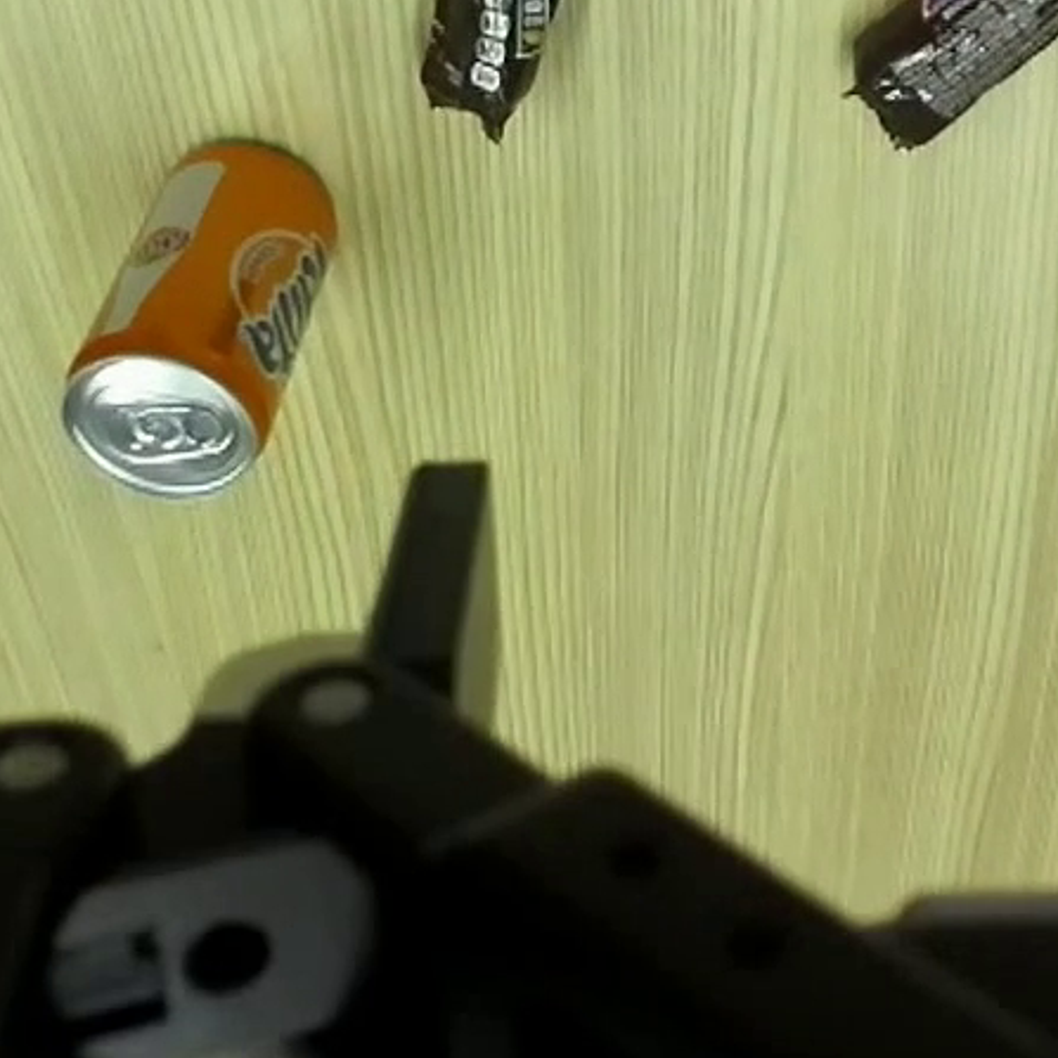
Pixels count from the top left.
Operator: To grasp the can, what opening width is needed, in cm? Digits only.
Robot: 5.4
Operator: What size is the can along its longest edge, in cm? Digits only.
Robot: 11.3
